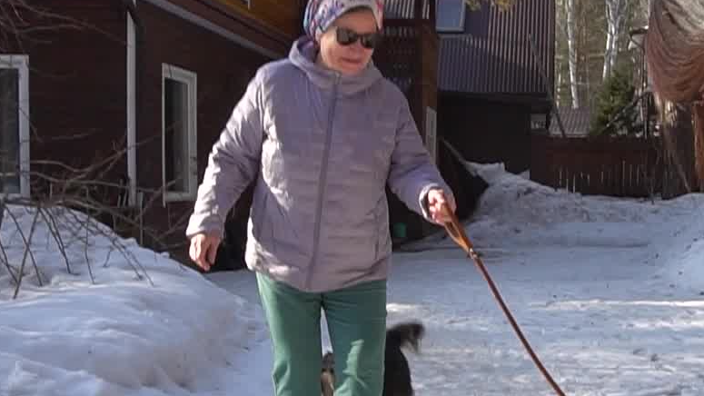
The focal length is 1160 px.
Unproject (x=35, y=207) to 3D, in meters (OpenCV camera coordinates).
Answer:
(-2.27, 0.08, 8.78)

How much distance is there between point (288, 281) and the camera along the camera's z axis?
4100 millimetres

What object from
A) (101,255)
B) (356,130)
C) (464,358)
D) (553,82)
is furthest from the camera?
(553,82)

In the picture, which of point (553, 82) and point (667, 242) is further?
point (553, 82)

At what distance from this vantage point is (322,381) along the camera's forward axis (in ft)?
16.1

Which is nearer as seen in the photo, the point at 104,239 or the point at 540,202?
the point at 104,239

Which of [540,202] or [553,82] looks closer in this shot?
[540,202]

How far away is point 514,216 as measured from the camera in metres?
21.7

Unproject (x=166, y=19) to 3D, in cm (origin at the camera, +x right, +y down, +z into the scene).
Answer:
(-215, -209, 1419)

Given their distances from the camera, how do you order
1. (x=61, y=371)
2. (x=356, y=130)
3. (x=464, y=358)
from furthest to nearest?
(x=464, y=358)
(x=61, y=371)
(x=356, y=130)

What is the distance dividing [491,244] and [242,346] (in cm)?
1089

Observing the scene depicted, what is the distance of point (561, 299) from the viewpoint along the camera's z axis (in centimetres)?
1090

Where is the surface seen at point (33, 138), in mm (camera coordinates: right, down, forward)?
(-3386, -622, 13058)

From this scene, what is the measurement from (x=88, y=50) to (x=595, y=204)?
11.7 metres

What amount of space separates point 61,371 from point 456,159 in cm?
1767

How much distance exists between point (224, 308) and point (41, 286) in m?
1.53

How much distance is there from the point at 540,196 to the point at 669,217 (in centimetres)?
312

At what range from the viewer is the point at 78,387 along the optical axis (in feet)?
18.1

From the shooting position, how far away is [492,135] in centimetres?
2982

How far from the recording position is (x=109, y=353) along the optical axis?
6045mm

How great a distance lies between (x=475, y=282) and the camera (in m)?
12.5

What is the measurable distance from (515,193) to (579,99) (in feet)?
81.2

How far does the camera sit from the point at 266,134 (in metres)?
4.17
